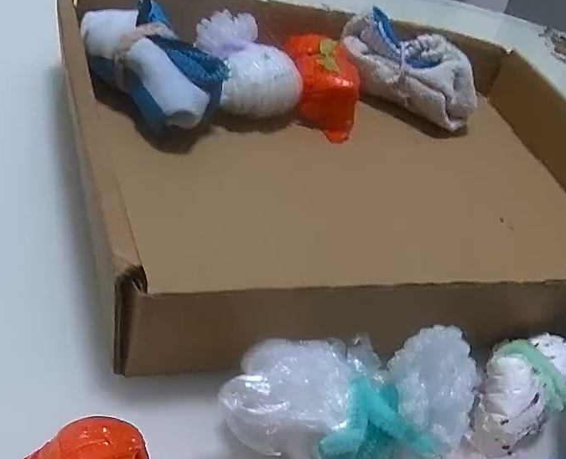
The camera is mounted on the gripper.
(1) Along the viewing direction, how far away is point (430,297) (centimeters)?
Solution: approximately 21.7 centimeters
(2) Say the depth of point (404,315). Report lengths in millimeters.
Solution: approximately 219 millimeters
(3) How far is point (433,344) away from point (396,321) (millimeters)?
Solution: approximately 31 millimeters
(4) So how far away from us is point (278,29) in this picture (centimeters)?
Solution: approximately 37.1 centimeters
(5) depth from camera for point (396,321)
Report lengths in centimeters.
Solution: approximately 22.1 centimeters
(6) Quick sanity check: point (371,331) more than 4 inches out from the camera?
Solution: yes
